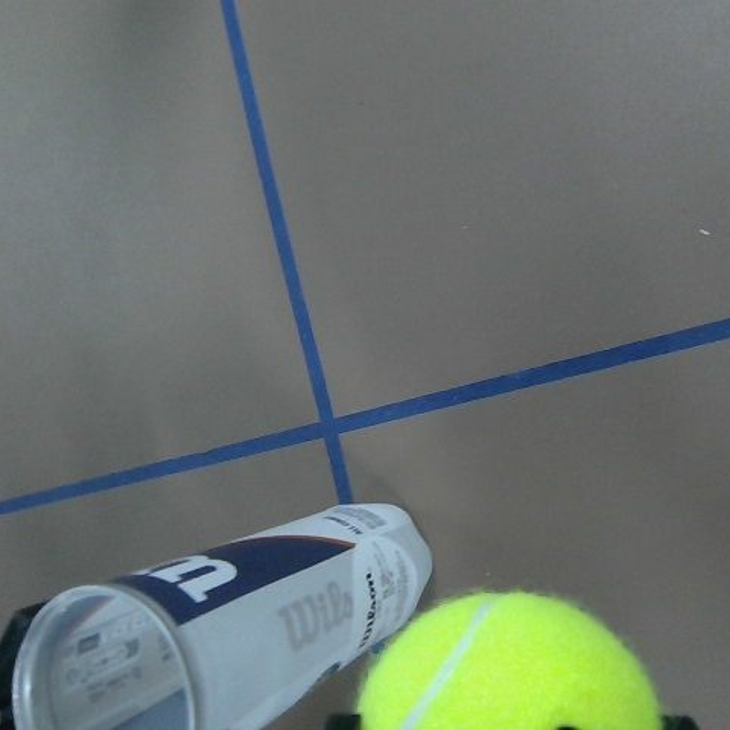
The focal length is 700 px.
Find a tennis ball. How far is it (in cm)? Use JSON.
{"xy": [490, 660], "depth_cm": 15.0}
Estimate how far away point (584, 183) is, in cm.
38.2
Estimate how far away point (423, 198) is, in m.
0.414
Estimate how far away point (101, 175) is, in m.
0.495
